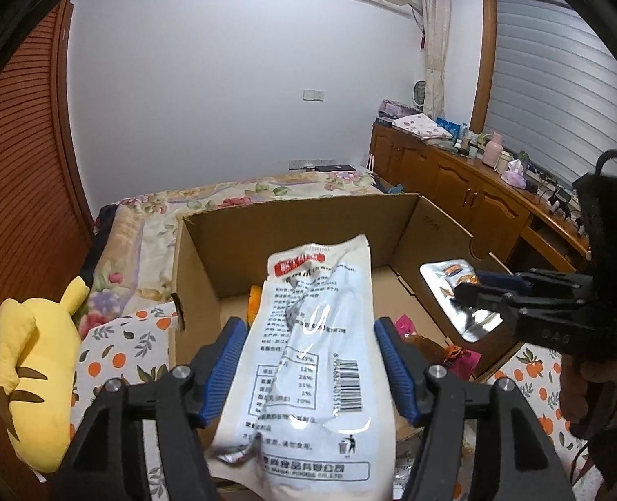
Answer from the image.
The open cardboard box located at (x=297, y=219) appears at a camera distance of 1 ft.
Of the white snack packet located at (x=314, y=374) and the wooden cabinet located at (x=457, y=178), the more remote from the camera is the wooden cabinet.
The surface at (x=437, y=79) is at a depth of 5 ft.
Along the camera's viewing axis, the surface at (x=150, y=104) is 4 ft out.
